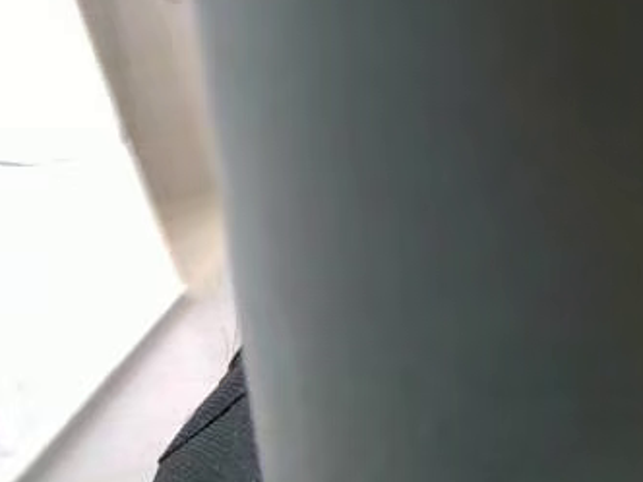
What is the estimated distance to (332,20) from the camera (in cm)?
4.6

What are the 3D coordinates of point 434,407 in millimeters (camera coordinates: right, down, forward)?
(8, 11, 52)

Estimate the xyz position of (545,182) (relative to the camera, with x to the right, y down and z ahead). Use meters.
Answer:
(0.013, -0.003, 0.044)

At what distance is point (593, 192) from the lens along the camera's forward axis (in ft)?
0.14

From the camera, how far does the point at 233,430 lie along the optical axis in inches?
3.13

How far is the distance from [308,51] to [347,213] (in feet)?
0.03

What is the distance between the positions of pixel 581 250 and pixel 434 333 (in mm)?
11

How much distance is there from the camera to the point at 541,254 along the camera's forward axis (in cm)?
4.6

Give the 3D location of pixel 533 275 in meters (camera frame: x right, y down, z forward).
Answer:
(0.013, 0.002, 0.046)

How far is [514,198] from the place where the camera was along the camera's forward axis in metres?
0.04

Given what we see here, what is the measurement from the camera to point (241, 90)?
0.172ft

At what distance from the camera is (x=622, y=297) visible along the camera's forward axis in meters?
0.04

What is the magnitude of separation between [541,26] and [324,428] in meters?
0.03

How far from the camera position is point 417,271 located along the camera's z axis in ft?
0.16

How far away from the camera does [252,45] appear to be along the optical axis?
50mm
